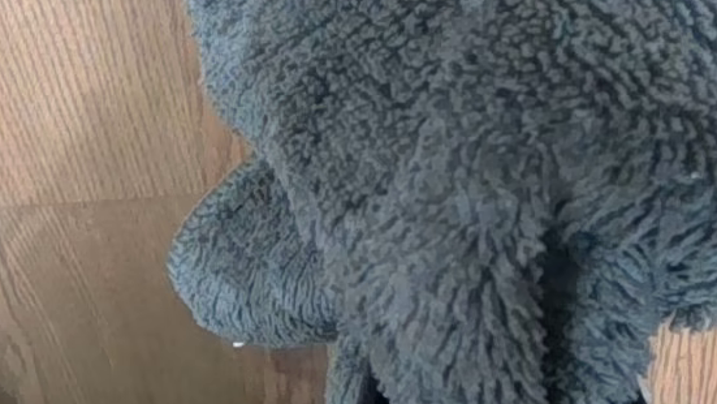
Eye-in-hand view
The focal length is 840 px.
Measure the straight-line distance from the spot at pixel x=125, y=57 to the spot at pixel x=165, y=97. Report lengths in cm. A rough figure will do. About 3 centimetres.
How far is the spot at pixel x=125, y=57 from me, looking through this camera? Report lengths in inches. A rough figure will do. About 18 inches.
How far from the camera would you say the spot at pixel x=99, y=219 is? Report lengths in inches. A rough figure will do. About 19 inches.
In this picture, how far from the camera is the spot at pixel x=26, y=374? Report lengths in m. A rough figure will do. About 0.53 metres.
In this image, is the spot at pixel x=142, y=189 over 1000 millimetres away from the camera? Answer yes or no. No.
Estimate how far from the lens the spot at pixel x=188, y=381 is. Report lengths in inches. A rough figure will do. About 21 inches.
